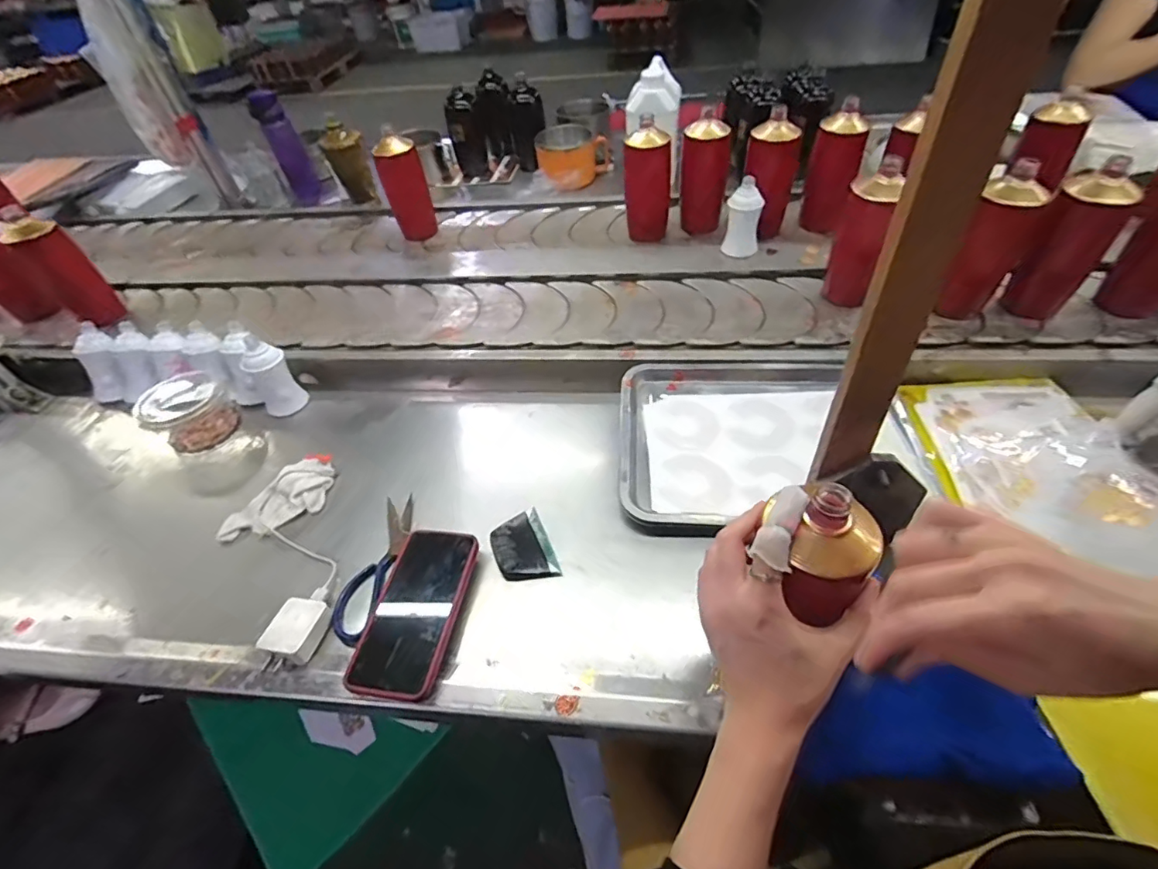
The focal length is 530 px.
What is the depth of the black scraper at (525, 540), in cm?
56.8
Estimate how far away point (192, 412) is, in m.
0.718
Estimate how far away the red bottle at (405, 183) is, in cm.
101.9
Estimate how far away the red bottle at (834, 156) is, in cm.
88.7
